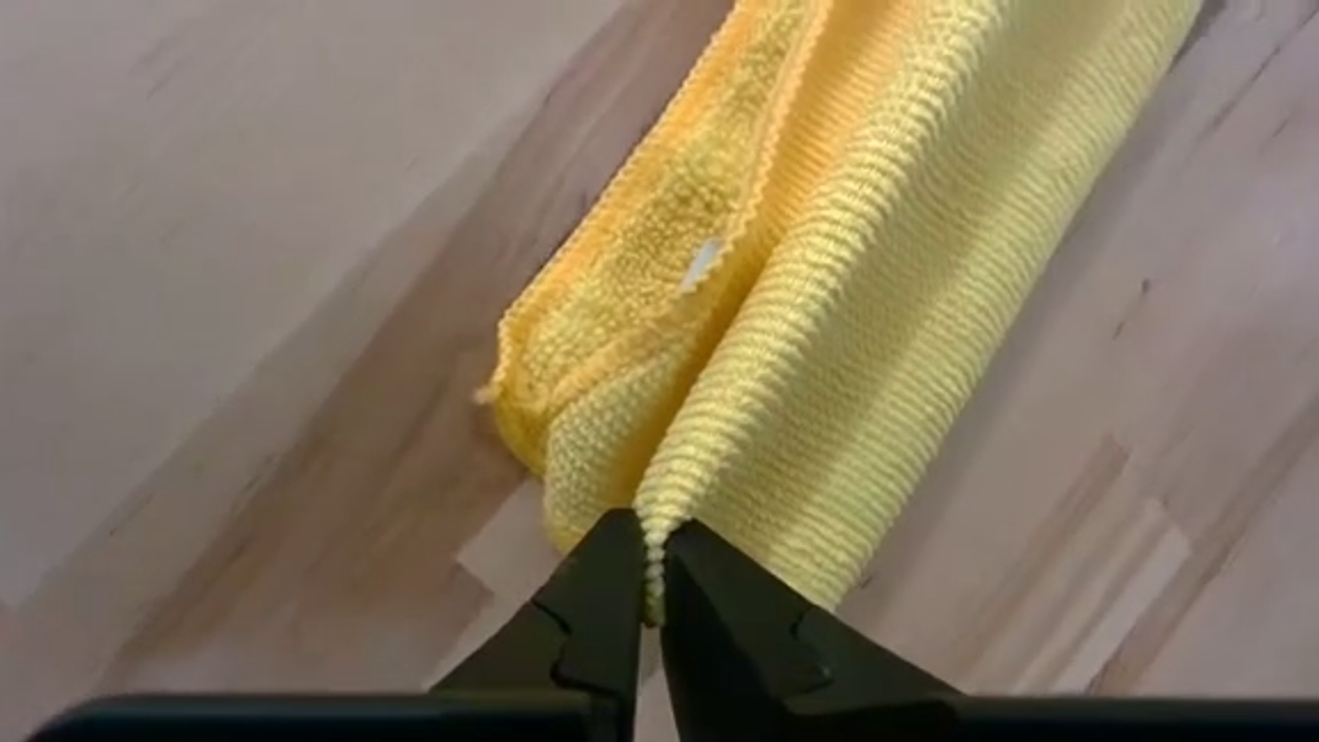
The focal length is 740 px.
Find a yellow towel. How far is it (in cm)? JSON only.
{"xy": [756, 324], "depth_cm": 11.5}
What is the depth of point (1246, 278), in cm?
17.5
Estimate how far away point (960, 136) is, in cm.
12.4
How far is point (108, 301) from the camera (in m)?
0.114
